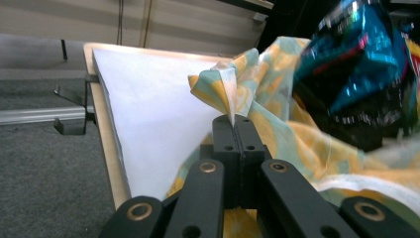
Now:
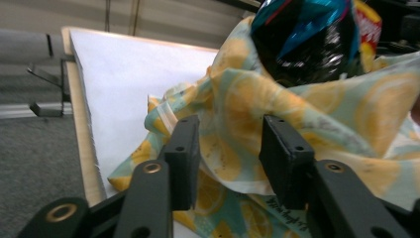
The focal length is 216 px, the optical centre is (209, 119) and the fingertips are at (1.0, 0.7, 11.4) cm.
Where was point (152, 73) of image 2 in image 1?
[175, 94]
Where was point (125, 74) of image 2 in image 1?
[149, 97]
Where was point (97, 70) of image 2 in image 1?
[122, 94]
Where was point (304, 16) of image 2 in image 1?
[360, 70]
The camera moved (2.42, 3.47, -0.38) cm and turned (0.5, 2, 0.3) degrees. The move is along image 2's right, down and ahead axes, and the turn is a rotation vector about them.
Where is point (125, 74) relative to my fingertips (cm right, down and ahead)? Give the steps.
In image 1: (149, 97)
Lens distortion: small
With the camera's turn undone = (149, 97) rotated by (-0.5, -2, -0.3) degrees = (141, 99)
Parallax in y = 99 - 74 = 25 px
Pixels from centre = 99 - 119 = -20 px
Depth = (focal length · move down - pixels from centre · move ahead) / parallax = (216 · 3.47 - (-20) · (-0.38)) / 25 = (749.52 - 7.6) / 25 = 741.92 / 25 = 29.7 cm
Right of the camera ≈ -11.7 cm
Down from the camera ≈ -6.2 cm
Offset = (right, down, depth) - fingertips = (-11.7, -6.2, 29.7) - (1.0, 0.7, 11.4) = (-12.7, -6.9, 18.3) cm
Is that point where the fingertips would close? no
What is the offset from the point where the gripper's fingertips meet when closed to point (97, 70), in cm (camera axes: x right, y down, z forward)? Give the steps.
In image 1: (122, 94)
Lens distortion: small
With the camera's turn undone = (122, 94) rotated by (-0.5, -2, -0.3) degrees = (113, 96)
Parallax in y = 96 - 70 = 26 px
Pixels from centre = 96 - 119 = -23 px
Depth = (focal length · move down - pixels from centre · move ahead) / parallax = (216 · 3.47 - (-23) · (-0.38)) / 26 = (749.52 - 8.74) / 26 = 740.78 / 26 = 28.5 cm
Right of the camera ≈ -15.0 cm
Down from the camera ≈ -6.5 cm
Offset = (right, down, depth) - fingertips = (-15.0, -6.5, 28.5) - (1.0, 0.7, 11.4) = (-16.0, -7.2, 17.1) cm
Is that point where the fingertips would close? no
